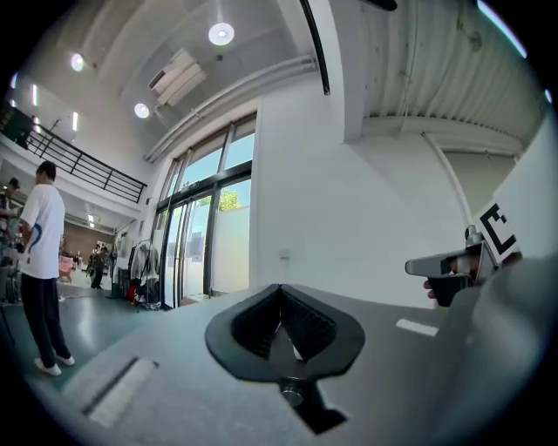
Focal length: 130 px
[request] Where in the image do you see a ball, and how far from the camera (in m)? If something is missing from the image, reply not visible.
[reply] not visible
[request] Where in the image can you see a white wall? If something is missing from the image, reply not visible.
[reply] 367,218
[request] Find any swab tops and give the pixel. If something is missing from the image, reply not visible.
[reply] not visible
